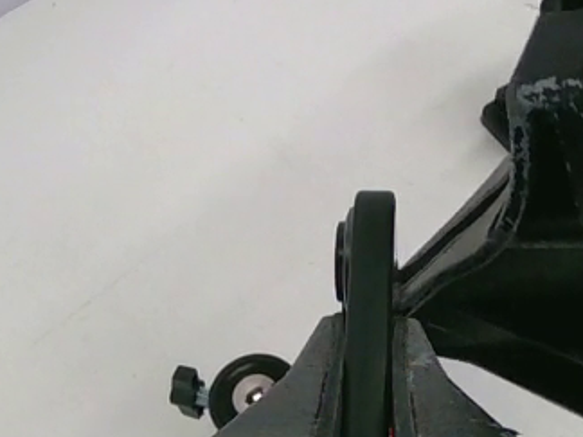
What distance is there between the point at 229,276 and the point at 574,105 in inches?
12.31

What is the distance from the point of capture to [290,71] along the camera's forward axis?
1.564 feet

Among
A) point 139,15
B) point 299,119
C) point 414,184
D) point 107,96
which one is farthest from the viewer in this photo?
point 139,15

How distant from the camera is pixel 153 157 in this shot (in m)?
0.46

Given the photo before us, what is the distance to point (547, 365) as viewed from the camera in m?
0.17

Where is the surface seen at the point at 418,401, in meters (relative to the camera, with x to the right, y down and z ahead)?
(0.017, 0.025, 0.094)

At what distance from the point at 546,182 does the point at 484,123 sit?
313mm

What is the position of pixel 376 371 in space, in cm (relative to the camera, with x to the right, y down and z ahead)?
(1.4, 2.5, 11.4)

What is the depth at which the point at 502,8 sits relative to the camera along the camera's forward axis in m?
0.47

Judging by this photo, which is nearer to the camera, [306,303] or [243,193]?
[306,303]

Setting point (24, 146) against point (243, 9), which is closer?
point (24, 146)

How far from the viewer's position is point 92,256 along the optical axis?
43.1 centimetres

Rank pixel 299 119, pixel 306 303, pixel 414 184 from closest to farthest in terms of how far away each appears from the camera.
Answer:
pixel 306 303 < pixel 414 184 < pixel 299 119

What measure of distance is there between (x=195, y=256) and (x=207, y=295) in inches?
1.07

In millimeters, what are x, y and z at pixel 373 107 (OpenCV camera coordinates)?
(53, -71, 451)

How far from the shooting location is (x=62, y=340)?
40.6cm

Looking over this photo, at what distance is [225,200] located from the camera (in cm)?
43.4

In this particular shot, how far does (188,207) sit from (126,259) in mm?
47

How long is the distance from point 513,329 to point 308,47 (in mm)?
351

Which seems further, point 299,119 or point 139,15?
point 139,15

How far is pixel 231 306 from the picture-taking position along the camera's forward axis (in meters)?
0.40

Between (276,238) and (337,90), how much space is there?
4.42 inches

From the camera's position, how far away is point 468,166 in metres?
0.42
